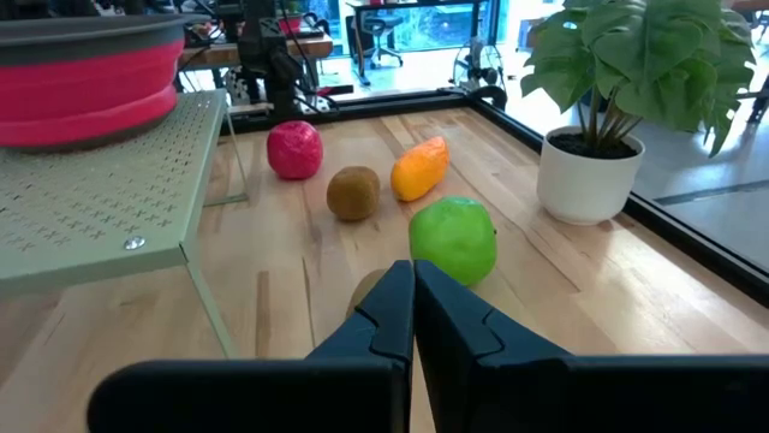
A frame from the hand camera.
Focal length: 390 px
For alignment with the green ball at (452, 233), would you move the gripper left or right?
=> Right
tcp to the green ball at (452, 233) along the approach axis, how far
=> ~189 millimeters
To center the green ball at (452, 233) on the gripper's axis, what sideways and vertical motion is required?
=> 45 millimeters right, then 68 millimeters down
